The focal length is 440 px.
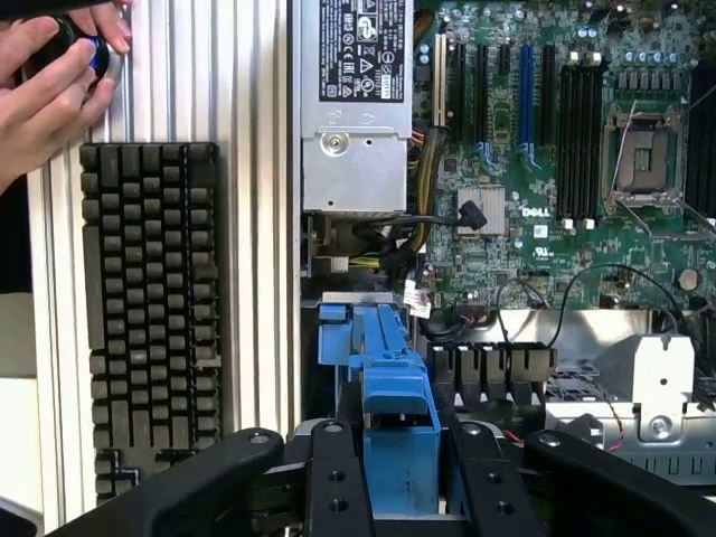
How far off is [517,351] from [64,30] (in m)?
0.46

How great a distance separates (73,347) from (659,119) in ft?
2.02

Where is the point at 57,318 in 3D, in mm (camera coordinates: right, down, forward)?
(-303, 45, 440)

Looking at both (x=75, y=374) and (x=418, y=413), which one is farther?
(x=75, y=374)

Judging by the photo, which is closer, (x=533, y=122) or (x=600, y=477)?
(x=600, y=477)

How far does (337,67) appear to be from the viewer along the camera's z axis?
10.23 inches

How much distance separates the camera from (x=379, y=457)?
0.375ft

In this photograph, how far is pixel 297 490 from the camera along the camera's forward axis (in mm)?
100

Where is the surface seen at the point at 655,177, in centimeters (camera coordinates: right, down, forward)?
(28.5, -9.2, 41.7)

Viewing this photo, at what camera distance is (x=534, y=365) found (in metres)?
0.35

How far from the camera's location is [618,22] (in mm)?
395

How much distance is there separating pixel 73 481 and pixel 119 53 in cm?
43.0

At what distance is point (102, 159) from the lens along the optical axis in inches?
15.50

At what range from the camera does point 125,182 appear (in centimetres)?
39.9

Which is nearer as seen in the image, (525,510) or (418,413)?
(525,510)

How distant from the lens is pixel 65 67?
35.2 cm

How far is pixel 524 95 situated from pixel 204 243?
322 millimetres

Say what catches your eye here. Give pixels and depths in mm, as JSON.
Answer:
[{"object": "blue carrier", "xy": [398, 421], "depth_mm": 118}, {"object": "keyboard", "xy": [152, 314], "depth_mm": 405}]
